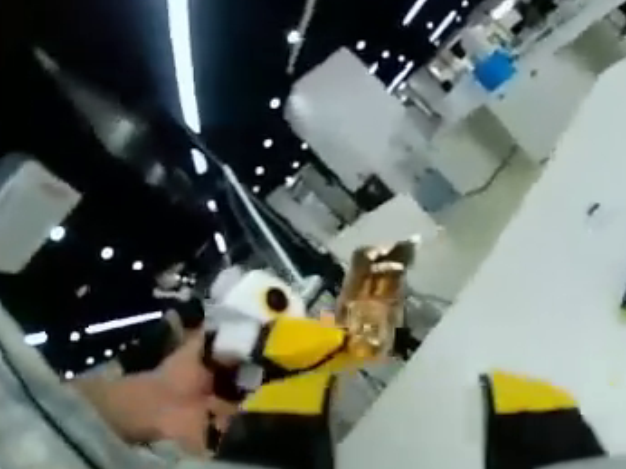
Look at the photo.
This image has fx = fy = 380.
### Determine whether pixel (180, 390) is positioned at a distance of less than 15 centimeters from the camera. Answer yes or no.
No

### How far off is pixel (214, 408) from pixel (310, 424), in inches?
8.8

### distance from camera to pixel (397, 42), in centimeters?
477.2

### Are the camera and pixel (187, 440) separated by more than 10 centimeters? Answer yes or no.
Yes

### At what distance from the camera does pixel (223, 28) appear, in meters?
2.742

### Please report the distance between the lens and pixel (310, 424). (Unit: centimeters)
8.5

